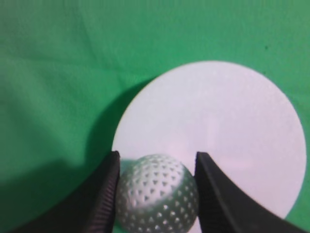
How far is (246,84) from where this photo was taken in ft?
0.471

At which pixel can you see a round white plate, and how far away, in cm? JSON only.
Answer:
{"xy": [227, 127], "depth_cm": 14.7}

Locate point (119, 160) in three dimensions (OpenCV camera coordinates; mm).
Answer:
(-16, 23, 106)

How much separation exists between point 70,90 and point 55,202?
0.258ft

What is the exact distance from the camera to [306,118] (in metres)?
0.150

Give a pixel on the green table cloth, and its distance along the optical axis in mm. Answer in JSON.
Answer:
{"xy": [58, 72], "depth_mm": 165}

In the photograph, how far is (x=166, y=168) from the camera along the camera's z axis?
0.340 feet

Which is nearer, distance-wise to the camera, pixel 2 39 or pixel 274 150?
pixel 274 150

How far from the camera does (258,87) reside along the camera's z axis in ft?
0.471

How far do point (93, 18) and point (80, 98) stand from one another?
0.055 metres

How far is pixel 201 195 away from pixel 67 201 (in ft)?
0.175

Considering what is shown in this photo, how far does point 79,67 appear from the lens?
0.163m

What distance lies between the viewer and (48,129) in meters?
0.167

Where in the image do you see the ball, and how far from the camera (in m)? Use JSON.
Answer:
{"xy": [157, 193], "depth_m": 0.097}

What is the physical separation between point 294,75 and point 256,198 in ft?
0.264

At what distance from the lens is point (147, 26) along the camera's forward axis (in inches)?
6.23

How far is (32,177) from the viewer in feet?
0.549

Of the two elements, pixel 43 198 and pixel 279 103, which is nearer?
pixel 279 103

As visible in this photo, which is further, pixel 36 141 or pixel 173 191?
pixel 36 141

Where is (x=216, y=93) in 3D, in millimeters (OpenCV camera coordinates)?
(37, -9, 145)
